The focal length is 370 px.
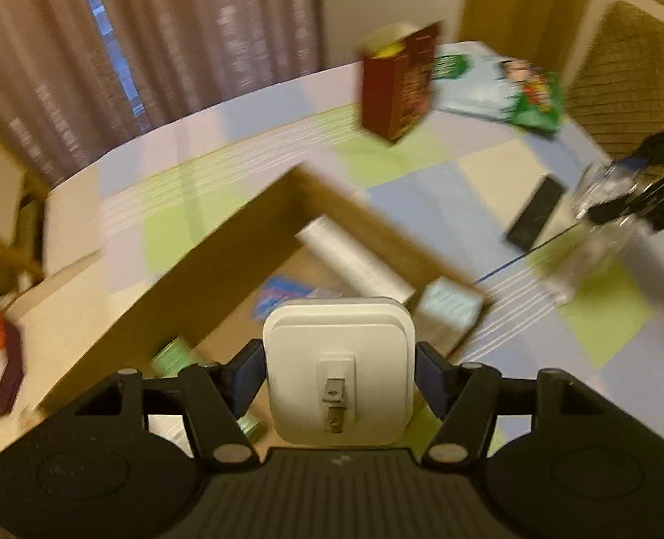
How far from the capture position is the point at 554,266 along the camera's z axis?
1.335ft

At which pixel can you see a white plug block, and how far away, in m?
[339, 372], 0.130 m

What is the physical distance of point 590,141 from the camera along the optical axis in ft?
1.676

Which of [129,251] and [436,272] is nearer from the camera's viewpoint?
[436,272]

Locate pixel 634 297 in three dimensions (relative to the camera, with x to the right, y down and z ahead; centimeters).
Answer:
(40.9, 4.2, 37.5)

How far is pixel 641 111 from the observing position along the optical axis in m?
0.643

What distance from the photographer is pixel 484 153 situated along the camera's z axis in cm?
49.7

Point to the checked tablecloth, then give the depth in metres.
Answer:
(610, 319), 0.365 metres

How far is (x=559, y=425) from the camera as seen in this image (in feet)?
0.205

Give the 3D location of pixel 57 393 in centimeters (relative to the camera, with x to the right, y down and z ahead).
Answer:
(-23.3, 10.7, 23.5)

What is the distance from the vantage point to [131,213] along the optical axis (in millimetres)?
470

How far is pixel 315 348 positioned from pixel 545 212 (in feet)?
1.407

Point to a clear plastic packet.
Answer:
[600, 191]

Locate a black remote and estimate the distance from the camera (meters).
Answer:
(535,213), 0.428 meters

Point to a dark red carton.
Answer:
(398,87)

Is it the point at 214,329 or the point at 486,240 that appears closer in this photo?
the point at 214,329

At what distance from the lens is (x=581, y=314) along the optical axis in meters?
0.373

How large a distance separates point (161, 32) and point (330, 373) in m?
1.452

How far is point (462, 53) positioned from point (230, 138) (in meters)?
0.441

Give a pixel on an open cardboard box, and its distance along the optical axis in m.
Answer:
[230,245], 0.323 m

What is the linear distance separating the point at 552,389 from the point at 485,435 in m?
0.028

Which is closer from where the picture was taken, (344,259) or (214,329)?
(344,259)

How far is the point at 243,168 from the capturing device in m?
0.497
